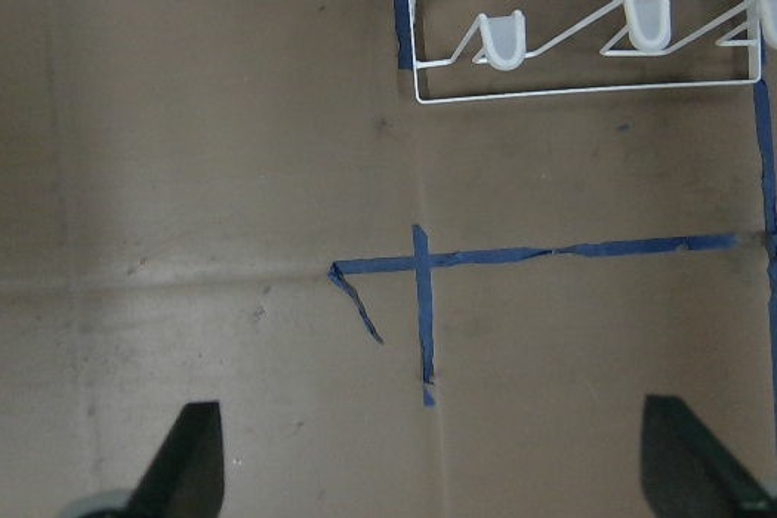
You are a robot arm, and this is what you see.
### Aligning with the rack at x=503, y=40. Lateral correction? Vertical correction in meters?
0.045 m right and 0.097 m up, roughly.

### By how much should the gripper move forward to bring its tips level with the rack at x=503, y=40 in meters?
Close to 0.167 m.

